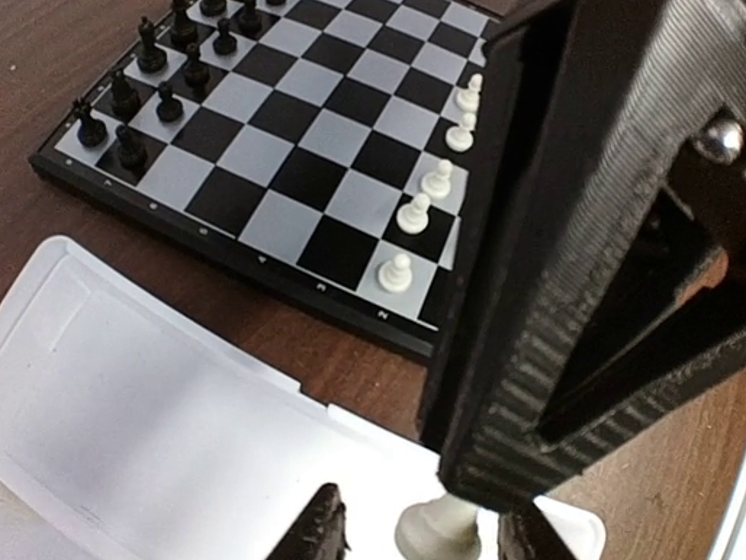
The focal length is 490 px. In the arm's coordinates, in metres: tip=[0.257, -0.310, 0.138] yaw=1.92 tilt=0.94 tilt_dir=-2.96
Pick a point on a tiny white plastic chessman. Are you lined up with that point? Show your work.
Tiny white plastic chessman: at (439, 530)
Going straight down, the gripper lands at: (423, 507)
Gap right in the image ≈ 0.001 m
Gap up in the image ≈ -0.005 m
Image right, in the arm's axes = (cos(yaw), sin(yaw)) = (cos(1.92), sin(1.92)) = (-0.342, 0.940)
Image up, in the arm's axes = (-sin(yaw), cos(yaw)) = (-0.940, -0.342)
Move = gap right * image right + gap up * image up = 0.001 * (-0.342, 0.940) + (-0.005) * (-0.940, -0.342) = (0.004, 0.003) m
New position = tip + move = (0.257, -0.310) + (0.004, 0.003) = (0.261, -0.307) m
Length of the move = sqrt(0.004^2 + 0.003^2) = 0.005 m
Lined up (within 0.02 m)? 0.005 < 0.02, so yes
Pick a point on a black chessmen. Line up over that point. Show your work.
Black chessmen: at (170, 108)
Going straight down, the gripper lands at: (423, 507)
Gap right in the image ≈ -0.124 m
Gap up in the image ≈ 0.187 m
Image right, in the arm's axes = (cos(yaw), sin(yaw)) = (cos(1.92), sin(1.92)) = (-0.342, 0.940)
Image up, in the arm's axes = (-sin(yaw), cos(yaw)) = (-0.940, -0.342)
Move = gap right * image right + gap up * image up = -0.124 * (-0.342, 0.940) + 0.187 * (-0.940, -0.342) = (-0.133, -0.181) m
New position = tip + move = (0.257, -0.310) + (-0.133, -0.181) = (0.124, -0.491) m
Length of the move = sqrt((-0.133)^2 + (-0.181)^2) = 0.225 m
Lined up to begin with (within 0.02 m)? 0.225 >= 0.02, so no
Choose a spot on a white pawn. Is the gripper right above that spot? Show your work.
White pawn: at (436, 182)
Going straight down, the gripper lands at: (423, 507)
Gap right in the image ≈ 0.028 m
Gap up in the image ≈ 0.158 m
Image right, in the arm's axes = (cos(yaw), sin(yaw)) = (cos(1.92), sin(1.92)) = (-0.342, 0.940)
Image up, in the arm's axes = (-sin(yaw), cos(yaw)) = (-0.940, -0.342)
Move = gap right * image right + gap up * image up = 0.028 * (-0.342, 0.940) + 0.158 * (-0.940, -0.342) = (-0.158, -0.028) m
New position = tip + move = (0.257, -0.310) + (-0.158, -0.028) = (0.099, -0.338) m
Length of the move = sqrt((-0.158)^2 + (-0.028)^2) = 0.160 m
Lined up (within 0.02 m)? 0.160 >= 0.02, so no
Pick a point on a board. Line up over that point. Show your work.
Board: at (290, 163)
Going straight down, the gripper lands at: (423, 507)
Gap right in the image ≈ -0.049 m
Gap up in the image ≈ 0.163 m
Image right, in the arm's axes = (cos(yaw), sin(yaw)) = (cos(1.92), sin(1.92)) = (-0.342, 0.940)
Image up, in the arm's axes = (-sin(yaw), cos(yaw)) = (-0.940, -0.342)
Move = gap right * image right + gap up * image up = -0.049 * (-0.342, 0.940) + 0.163 * (-0.940, -0.342) = (-0.136, -0.102) m
New position = tip + move = (0.257, -0.310) + (-0.136, -0.102) = (0.121, -0.412) m
Length of the move = sqrt((-0.136)^2 + (-0.102)^2) = 0.170 m
Lined up to begin with (within 0.02 m)? 0.170 >= 0.02, so no
